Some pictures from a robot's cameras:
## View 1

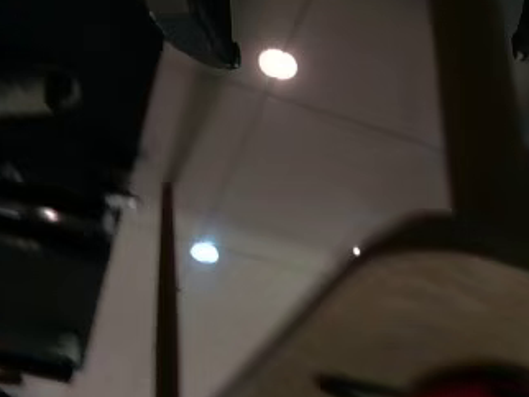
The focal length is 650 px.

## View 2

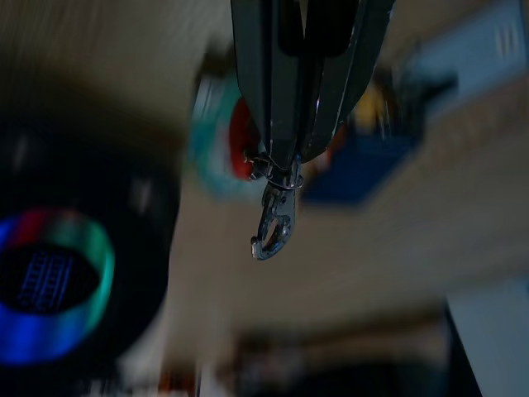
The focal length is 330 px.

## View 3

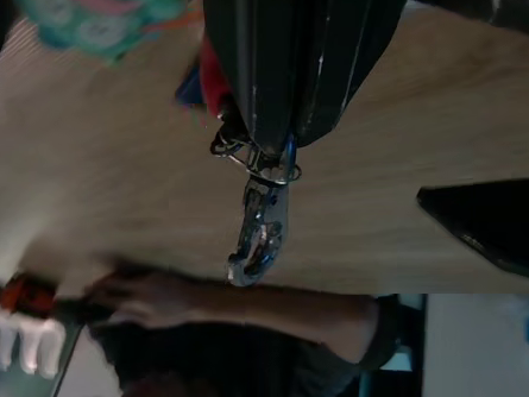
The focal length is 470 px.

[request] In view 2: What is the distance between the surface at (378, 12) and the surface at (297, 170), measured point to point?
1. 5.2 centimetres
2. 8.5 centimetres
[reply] 1
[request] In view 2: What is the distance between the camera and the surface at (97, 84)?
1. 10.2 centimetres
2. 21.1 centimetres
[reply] 2
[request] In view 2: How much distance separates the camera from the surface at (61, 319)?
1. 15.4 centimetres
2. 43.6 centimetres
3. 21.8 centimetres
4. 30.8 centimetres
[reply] 1
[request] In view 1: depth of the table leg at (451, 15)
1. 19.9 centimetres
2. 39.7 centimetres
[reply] 2
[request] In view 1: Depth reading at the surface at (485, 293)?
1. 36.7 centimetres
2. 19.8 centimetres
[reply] 2
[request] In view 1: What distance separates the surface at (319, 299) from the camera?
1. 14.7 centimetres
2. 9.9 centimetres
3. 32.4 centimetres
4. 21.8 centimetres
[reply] 4
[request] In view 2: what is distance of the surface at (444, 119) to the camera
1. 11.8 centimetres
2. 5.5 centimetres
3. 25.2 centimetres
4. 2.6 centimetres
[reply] 3
